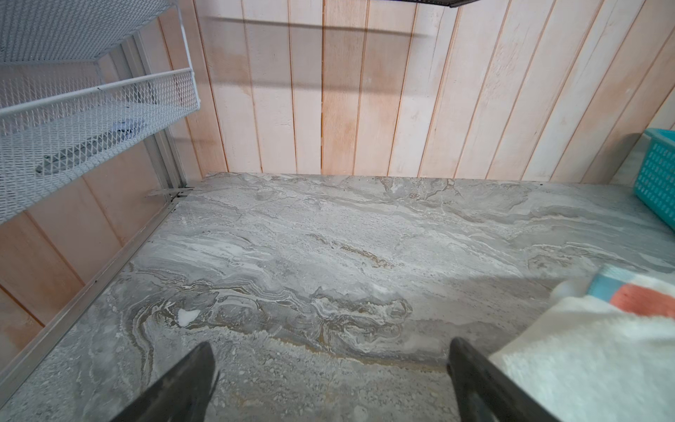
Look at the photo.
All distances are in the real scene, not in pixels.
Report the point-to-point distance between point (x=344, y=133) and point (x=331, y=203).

~13.8 cm

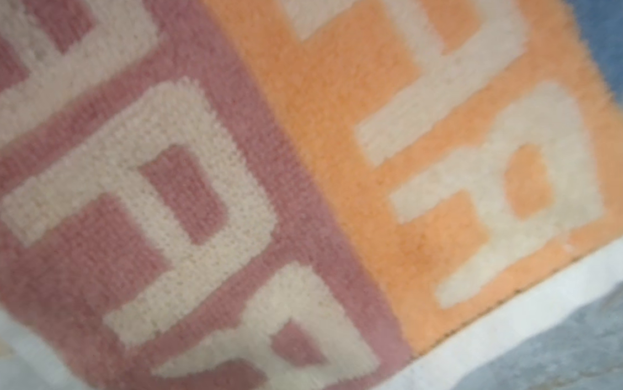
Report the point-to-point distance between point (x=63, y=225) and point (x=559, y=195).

~10.6 cm

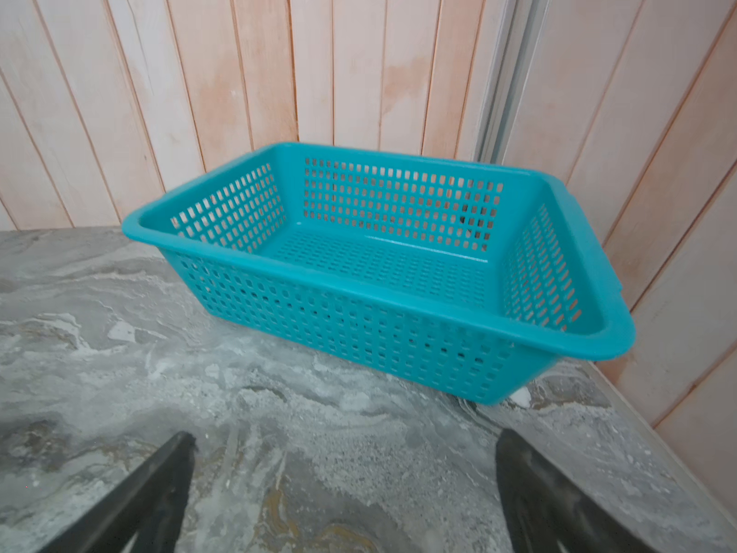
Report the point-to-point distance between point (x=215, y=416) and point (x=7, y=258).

~39.2 cm

